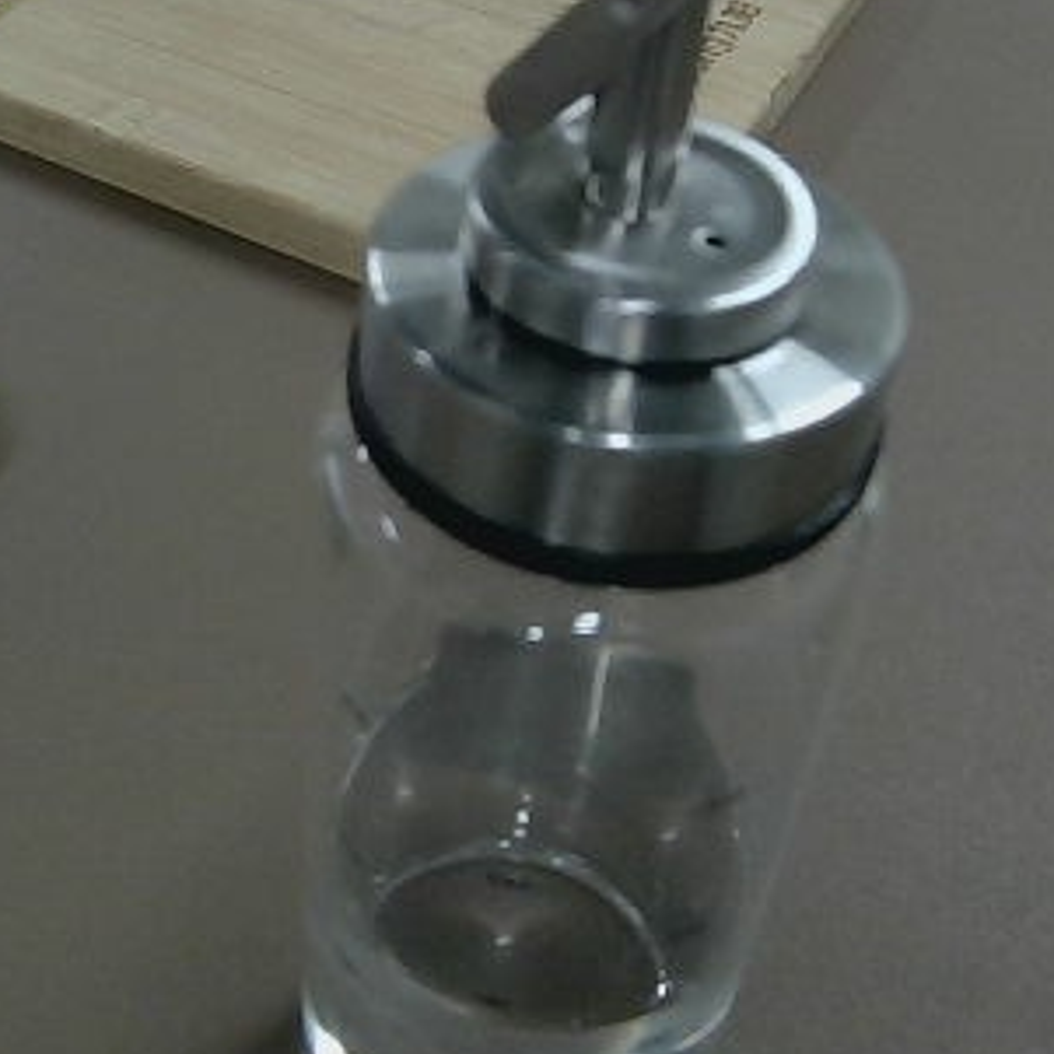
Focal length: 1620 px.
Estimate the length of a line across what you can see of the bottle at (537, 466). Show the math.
True span ~ 5.3 cm
Edges: (327, 434), (874, 519)
Apparent span = sqrt((874 - 327)**2 + (519 - 434)**2) = 554 px
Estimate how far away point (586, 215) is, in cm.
14.3
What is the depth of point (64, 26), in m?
0.458
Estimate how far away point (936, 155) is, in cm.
45.3
